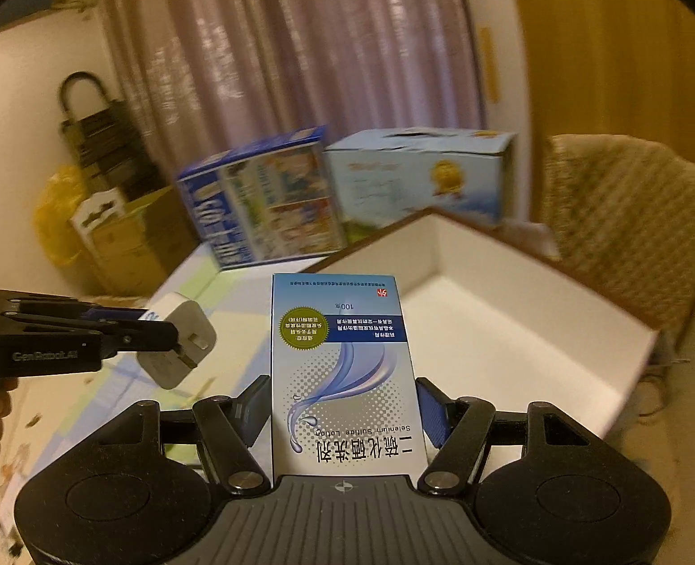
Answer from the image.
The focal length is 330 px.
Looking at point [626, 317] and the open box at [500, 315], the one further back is the open box at [500, 315].
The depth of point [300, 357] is 12.5 cm.
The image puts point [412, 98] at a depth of 117.2 cm.
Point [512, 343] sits 37.7 cm from the camera.
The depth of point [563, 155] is 42.8 cm.
